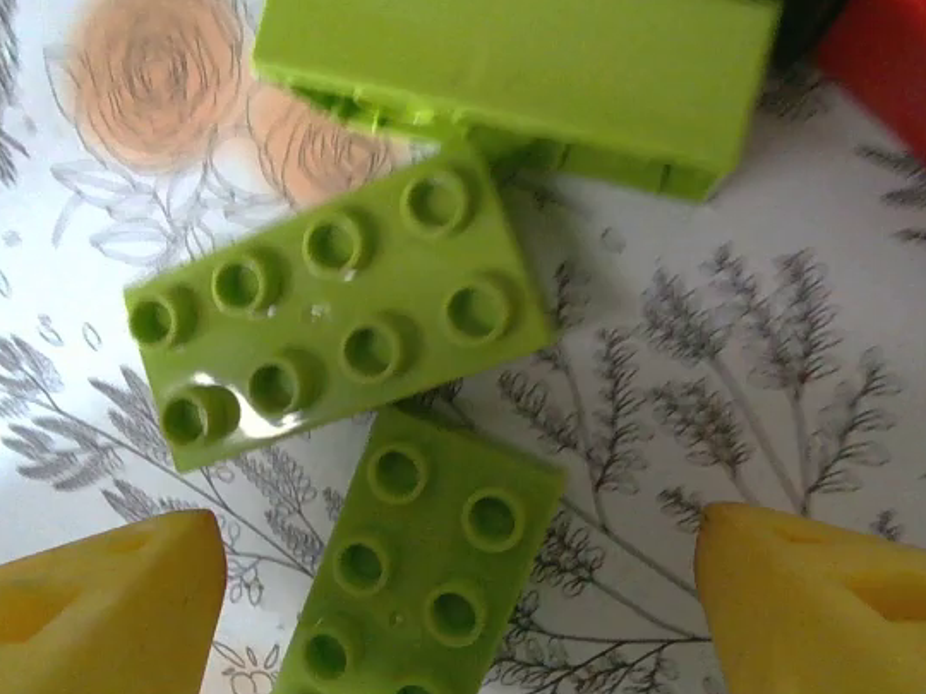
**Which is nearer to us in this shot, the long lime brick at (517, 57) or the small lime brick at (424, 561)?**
the long lime brick

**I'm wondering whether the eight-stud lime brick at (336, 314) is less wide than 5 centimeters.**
yes

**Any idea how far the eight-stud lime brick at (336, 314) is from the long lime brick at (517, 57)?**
4.4 centimeters

